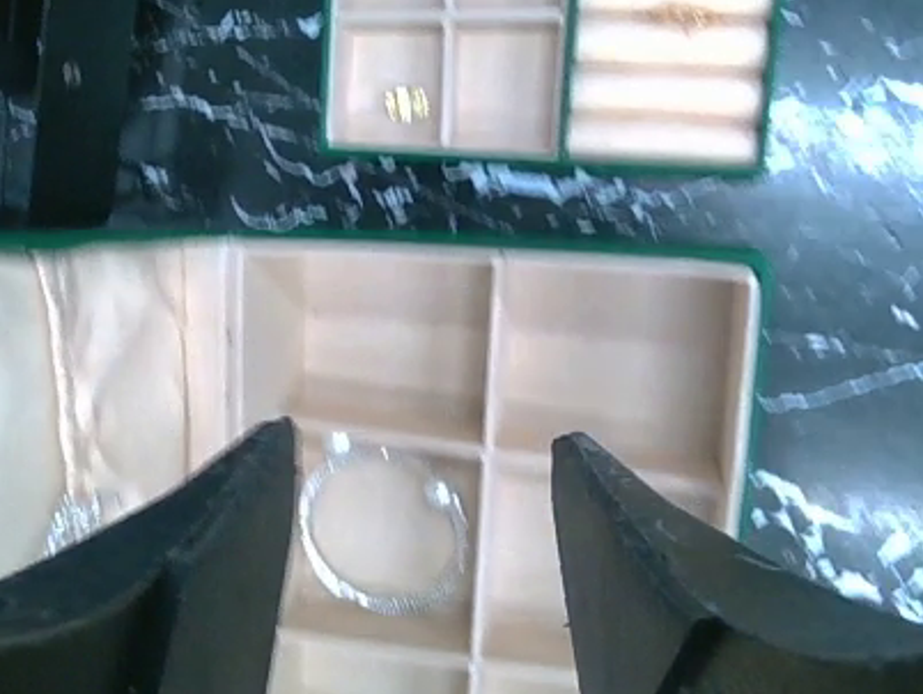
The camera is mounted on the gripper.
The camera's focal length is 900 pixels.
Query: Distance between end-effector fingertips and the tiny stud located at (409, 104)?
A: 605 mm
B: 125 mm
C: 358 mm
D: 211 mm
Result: D
